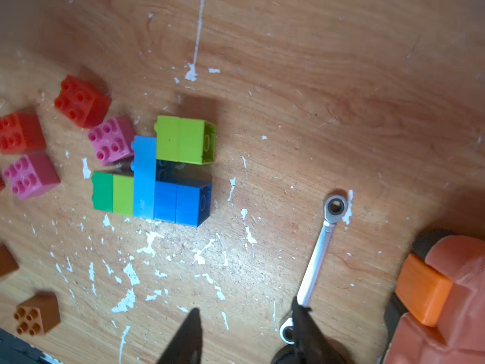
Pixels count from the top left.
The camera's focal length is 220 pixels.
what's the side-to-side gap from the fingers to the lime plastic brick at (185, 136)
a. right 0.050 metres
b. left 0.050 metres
b
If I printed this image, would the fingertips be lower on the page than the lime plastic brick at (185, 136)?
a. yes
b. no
a
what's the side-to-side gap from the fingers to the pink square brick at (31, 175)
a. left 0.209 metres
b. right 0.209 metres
a
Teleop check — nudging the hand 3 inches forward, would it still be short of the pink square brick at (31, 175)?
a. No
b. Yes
b
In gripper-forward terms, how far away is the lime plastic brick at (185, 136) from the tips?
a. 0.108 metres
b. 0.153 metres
a
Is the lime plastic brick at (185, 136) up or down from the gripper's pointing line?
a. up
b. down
a
